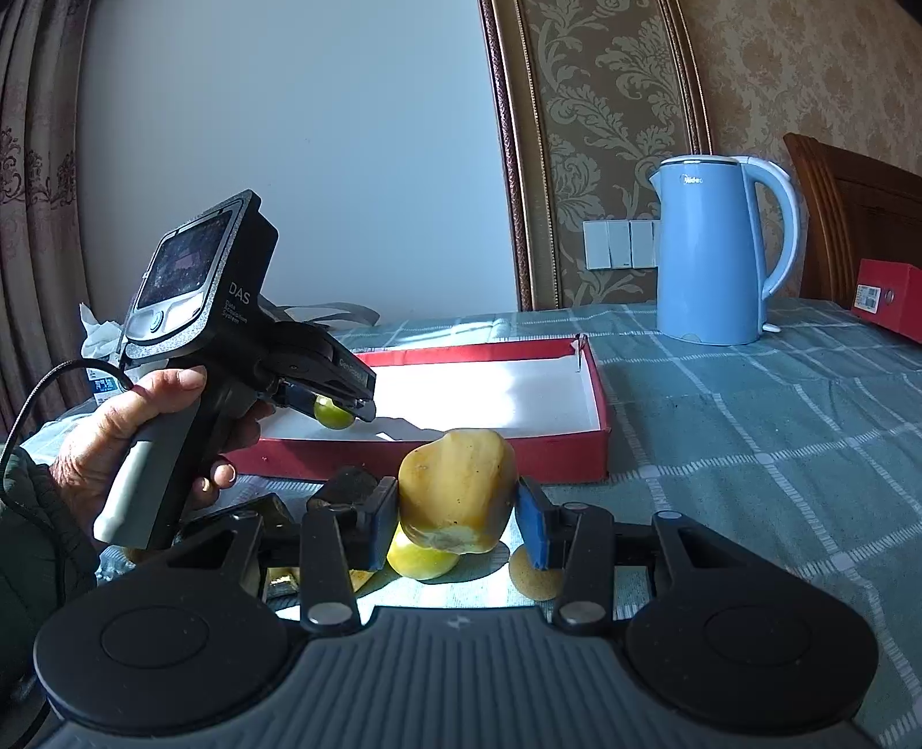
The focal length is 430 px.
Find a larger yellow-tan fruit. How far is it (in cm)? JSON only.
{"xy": [458, 490], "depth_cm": 12.6}
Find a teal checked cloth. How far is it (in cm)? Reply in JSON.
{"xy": [749, 461], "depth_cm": 23.6}
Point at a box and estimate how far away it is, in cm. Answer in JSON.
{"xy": [480, 398], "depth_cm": 38.0}
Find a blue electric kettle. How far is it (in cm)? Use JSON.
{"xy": [714, 248], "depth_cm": 43.1}
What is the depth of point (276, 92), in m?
0.748
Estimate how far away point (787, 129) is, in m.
0.625
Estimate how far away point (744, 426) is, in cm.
27.8
